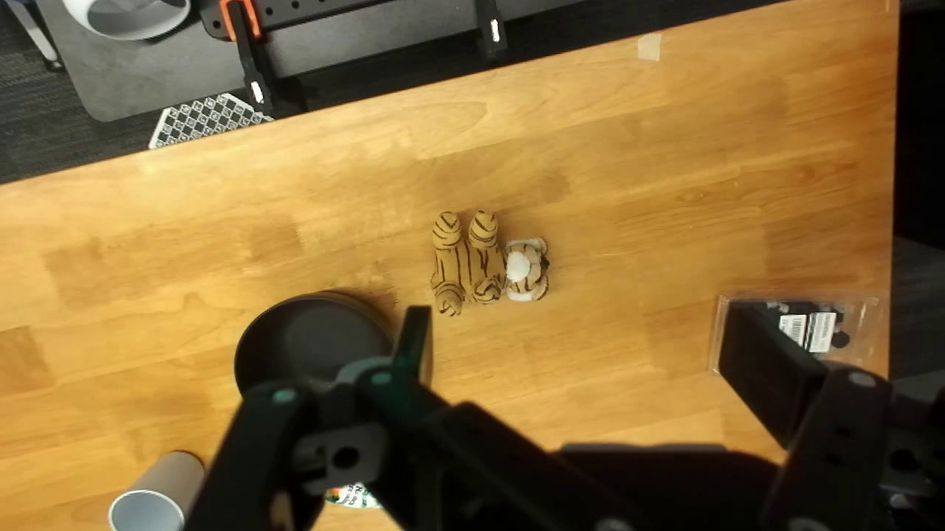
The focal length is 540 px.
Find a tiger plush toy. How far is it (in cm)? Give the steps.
Position in the image: (480, 270)
Opposite edges: (435, 264), (545, 259)
Span in pixels = sqrt((545 - 435)**2 + (264 - 259)**2) = 110 px
Actual span ~ 11.8 cm
Distance from the camera = focal length * actual span / span in pixels = 540 * 11.8 / 110 = 57.9 cm
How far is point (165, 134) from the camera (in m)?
1.023
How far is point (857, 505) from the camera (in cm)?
7.3
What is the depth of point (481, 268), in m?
0.583
